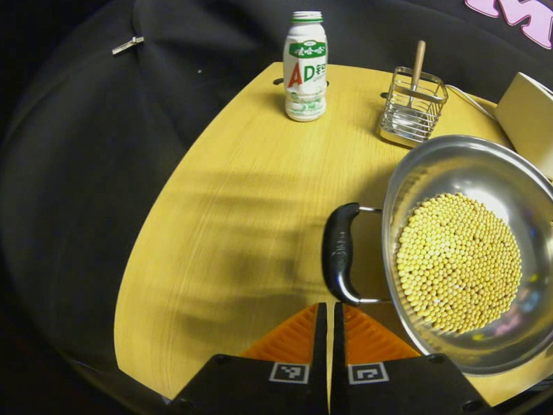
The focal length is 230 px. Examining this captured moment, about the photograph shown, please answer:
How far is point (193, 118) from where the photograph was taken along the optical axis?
0.633 meters

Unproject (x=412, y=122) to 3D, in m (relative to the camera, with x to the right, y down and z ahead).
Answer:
(0.174, -0.131, 0.243)

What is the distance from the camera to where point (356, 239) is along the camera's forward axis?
0.211 metres

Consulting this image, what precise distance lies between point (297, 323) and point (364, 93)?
437mm

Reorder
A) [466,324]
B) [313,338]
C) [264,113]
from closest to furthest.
[313,338] → [466,324] → [264,113]

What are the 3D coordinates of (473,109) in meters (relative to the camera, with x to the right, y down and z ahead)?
(0.435, -0.267, 0.329)

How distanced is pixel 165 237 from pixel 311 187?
0.179 meters

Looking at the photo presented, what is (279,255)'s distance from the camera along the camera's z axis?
0.697 ft

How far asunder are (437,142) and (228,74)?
0.638 meters

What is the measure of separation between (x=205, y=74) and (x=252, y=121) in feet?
1.446

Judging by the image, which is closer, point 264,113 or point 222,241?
point 222,241

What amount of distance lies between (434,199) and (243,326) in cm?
25.0

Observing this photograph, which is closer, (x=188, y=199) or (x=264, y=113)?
(x=188, y=199)

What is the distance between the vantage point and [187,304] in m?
0.193

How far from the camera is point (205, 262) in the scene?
0.215m

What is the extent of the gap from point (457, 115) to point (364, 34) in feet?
1.176

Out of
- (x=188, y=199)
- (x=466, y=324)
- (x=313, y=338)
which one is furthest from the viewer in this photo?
(x=188, y=199)

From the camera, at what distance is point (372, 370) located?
0.056 metres

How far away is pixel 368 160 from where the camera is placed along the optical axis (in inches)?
10.45

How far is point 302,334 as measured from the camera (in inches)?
3.92

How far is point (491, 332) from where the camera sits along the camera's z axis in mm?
112

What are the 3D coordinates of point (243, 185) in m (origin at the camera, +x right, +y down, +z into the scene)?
(-0.039, -0.029, 0.263)

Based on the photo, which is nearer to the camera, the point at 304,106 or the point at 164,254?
the point at 164,254
